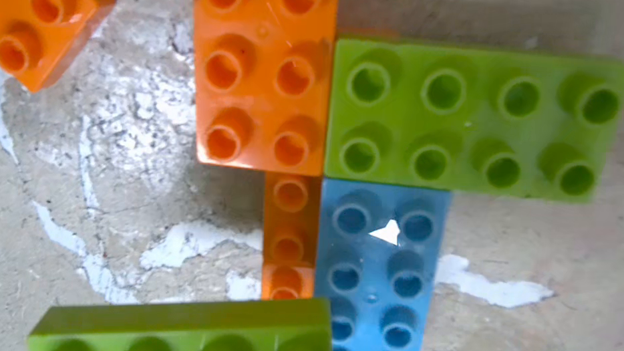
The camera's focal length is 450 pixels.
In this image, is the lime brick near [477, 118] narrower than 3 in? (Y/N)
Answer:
Y
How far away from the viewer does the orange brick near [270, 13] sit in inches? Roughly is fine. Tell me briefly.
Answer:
4 in from the camera.
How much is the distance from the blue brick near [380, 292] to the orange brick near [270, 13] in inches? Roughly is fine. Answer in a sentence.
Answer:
I'd say 3 in.
